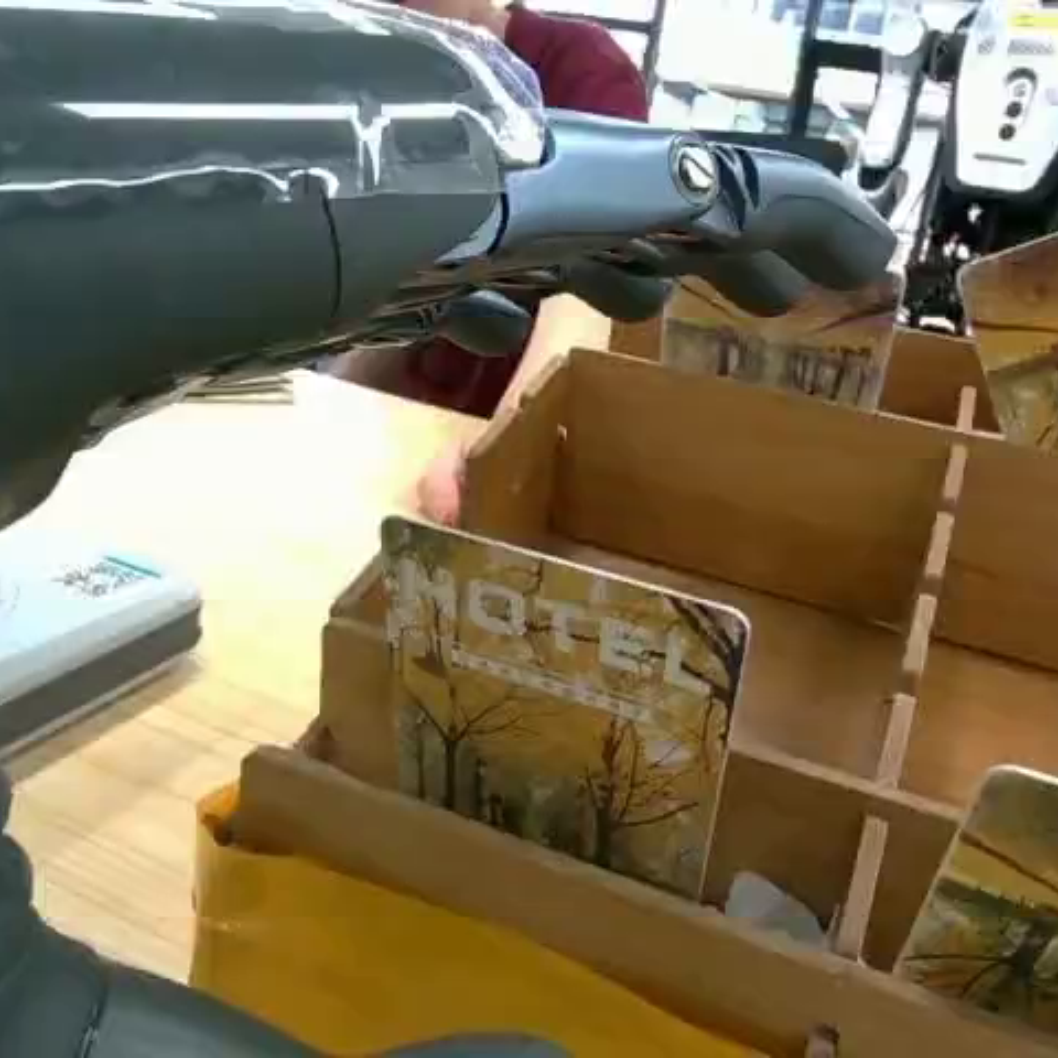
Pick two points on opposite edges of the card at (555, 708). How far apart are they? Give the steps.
Real size ≈ 5.5 cm
Endpoints: (394, 664), (723, 755)
Apparent size = sqrt((723 - 394)^2 + (755 - 664)^2) = 341 px
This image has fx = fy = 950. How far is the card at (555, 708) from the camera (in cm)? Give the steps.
Distance = focal length * real size / apparent size = 950 * 5.5 / 341 = 15.3 cm
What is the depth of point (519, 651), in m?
0.143
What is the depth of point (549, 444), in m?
0.254
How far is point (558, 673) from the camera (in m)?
0.143
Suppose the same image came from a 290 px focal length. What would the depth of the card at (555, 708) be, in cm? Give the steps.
Distance = focal length * real size / apparent size = 290 * 5.5 / 341 = 4.7 cm
